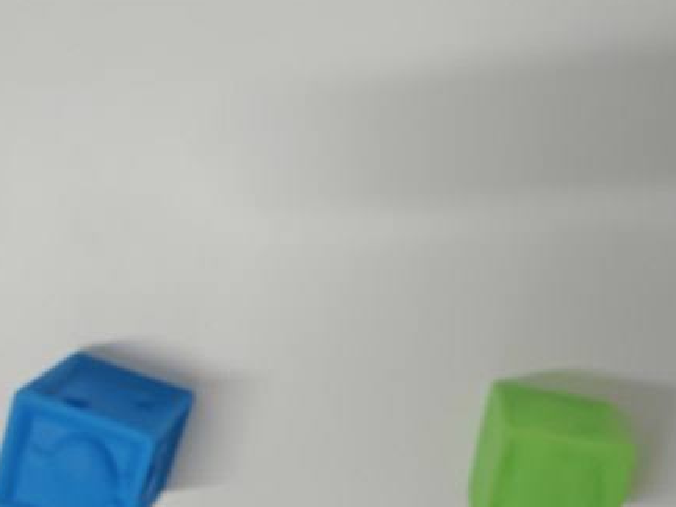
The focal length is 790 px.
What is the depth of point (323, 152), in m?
0.323
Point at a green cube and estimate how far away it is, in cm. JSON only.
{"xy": [554, 451], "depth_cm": 30.9}
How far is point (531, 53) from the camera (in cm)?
31.1
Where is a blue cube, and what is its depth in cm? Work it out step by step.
Location: (93, 438)
Opposite edges: (7, 422), (168, 475)
Size in pixels = sqrt((168 - 7)^2 + (475 - 422)^2) = 169 px
Physical size: about 7.1 cm
Depth = focal length * physical size / size in pixels = 790 * 7.1 / 169 = 33.2 cm
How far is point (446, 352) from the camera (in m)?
0.349
